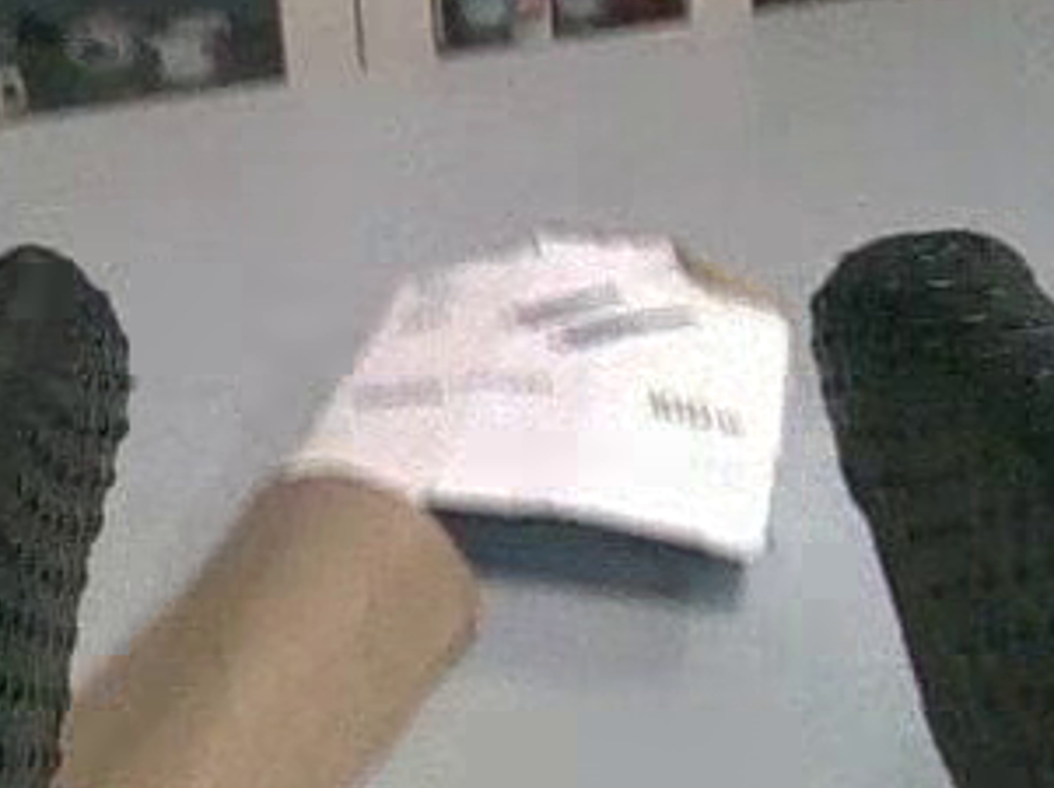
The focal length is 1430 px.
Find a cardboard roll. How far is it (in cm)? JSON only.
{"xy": [267, 684], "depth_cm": 25.8}
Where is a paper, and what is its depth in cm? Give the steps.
Location: (583, 383)
Endpoints: (364, 340), (781, 417)
Size in pixels = √((781 − 364)² + (417 − 340)²) = 424 px
Actual size ≈ 10.6 cm
Depth = focal length × actual size / size in pixels = 1430 × 10.6 / 424 = 35.8 cm
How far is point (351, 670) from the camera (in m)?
0.264
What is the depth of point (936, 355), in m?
0.087
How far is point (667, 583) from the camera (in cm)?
30.0
